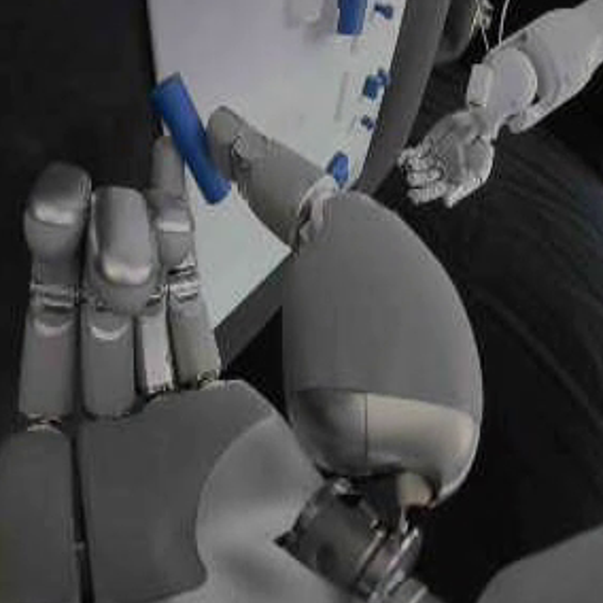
**Question:** Does the spot at pixel (x=272, y=130) appear deeper in the image than the spot at pixel (x=228, y=315)? (yes/no)
**Answer:** no

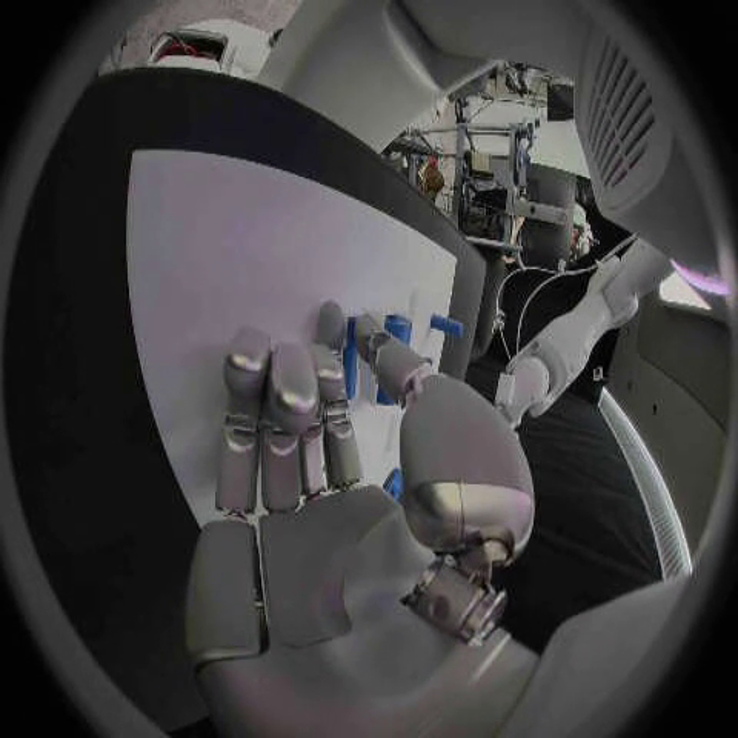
**Question:** Does the spot at pixel (x=438, y=362) appear deeper in the image than the spot at pixel (x=299, y=249)? (yes/no)
**Answer:** yes

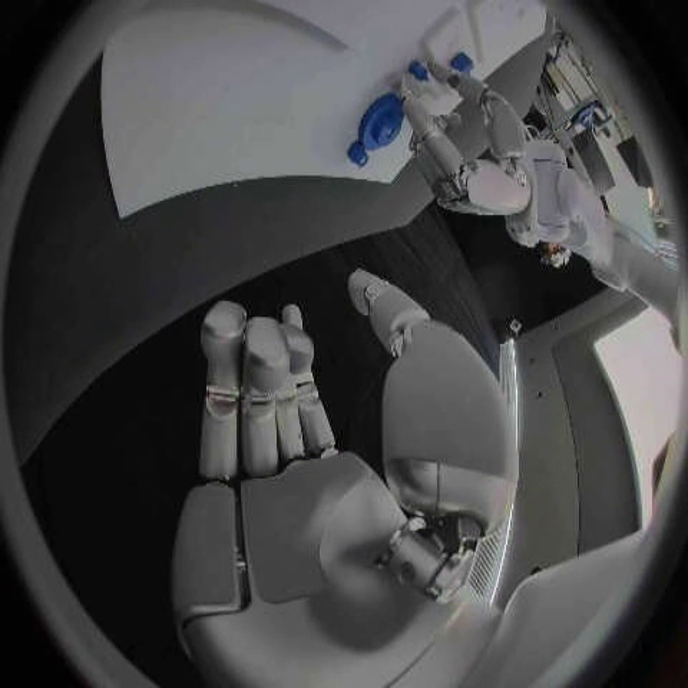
**Question:** Does the spot at pixel (x=187, y=225) appear deeper in the image than the spot at pixel (x=308, y=158)? (yes/no)
**Answer:** no

